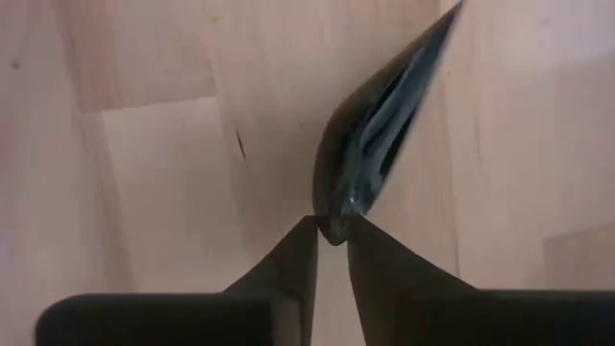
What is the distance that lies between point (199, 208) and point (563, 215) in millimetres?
163

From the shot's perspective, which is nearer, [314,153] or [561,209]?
[314,153]

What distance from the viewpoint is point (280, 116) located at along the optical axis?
11.6 centimetres

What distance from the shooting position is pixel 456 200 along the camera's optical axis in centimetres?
13.3

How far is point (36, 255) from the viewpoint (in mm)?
105

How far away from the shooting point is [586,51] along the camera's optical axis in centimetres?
13.8

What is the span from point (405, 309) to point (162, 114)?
3.78 inches

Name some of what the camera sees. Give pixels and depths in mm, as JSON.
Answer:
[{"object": "glossy black teardrop mini plate", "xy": [379, 125], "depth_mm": 105}]

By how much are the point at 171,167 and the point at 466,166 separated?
4.65 inches

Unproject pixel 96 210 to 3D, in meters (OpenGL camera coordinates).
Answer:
(-0.072, -0.012, -0.107)

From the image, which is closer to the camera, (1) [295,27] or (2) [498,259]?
(1) [295,27]

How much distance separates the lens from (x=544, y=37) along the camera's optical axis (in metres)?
0.134

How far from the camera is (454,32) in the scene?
125mm

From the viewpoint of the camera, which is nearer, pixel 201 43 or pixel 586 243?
pixel 201 43

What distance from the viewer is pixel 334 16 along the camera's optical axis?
0.381 ft

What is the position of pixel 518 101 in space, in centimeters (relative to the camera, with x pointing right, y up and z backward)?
(9.3, 3.2, -13.4)

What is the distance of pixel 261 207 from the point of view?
0.118 m

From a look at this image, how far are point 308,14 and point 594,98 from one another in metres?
0.136
